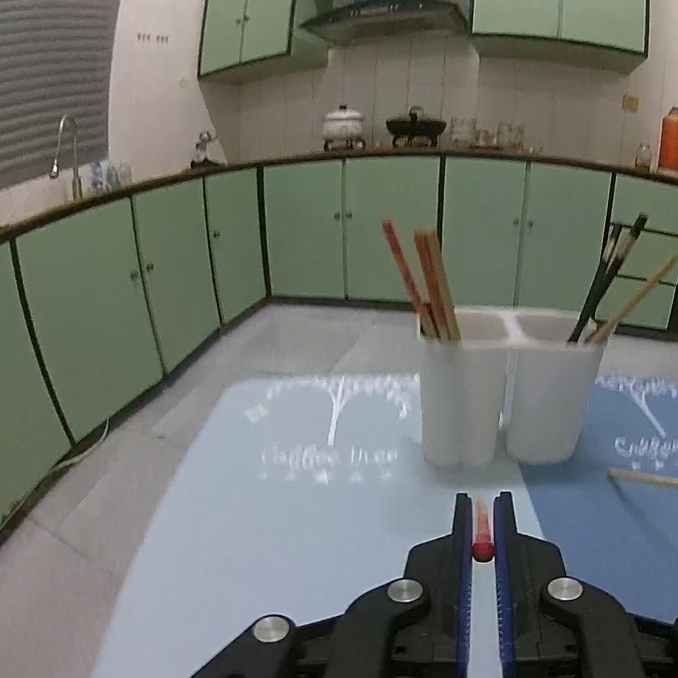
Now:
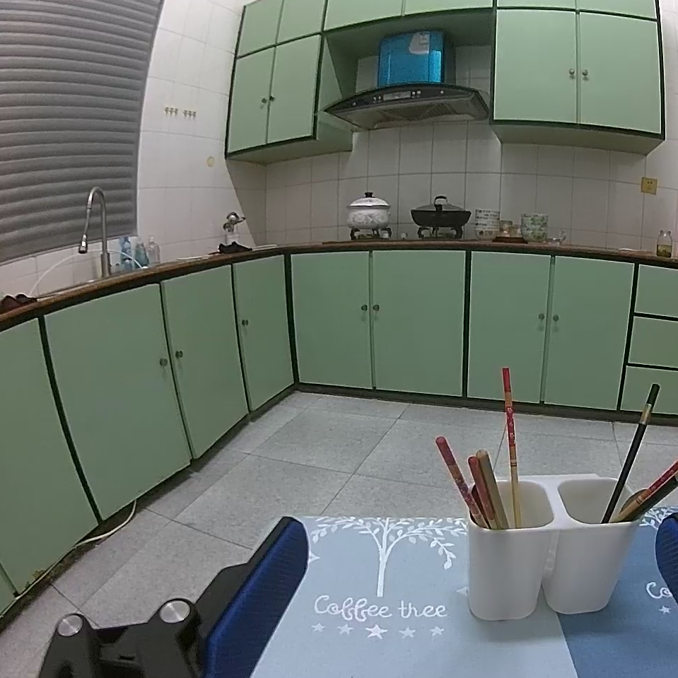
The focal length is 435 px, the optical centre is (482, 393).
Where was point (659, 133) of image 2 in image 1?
[642, 52]
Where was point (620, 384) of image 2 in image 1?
hidden
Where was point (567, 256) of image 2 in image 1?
[542, 164]
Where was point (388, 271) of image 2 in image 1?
[361, 179]
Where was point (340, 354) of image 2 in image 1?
[312, 264]
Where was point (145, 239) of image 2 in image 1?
[116, 162]
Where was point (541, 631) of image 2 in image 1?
[500, 478]
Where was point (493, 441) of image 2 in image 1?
hidden
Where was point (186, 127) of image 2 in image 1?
[159, 52]
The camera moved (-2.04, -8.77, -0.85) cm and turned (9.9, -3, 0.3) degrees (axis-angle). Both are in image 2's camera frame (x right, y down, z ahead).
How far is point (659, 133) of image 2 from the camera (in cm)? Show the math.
Match in image 1: (642, 52)
Lens distortion: too large to triangulate
Depth by eye ≈ 157.5 cm
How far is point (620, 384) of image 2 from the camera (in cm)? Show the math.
Match in image 1: hidden, so can't triangulate
Depth by eye ≈ 193.9 cm
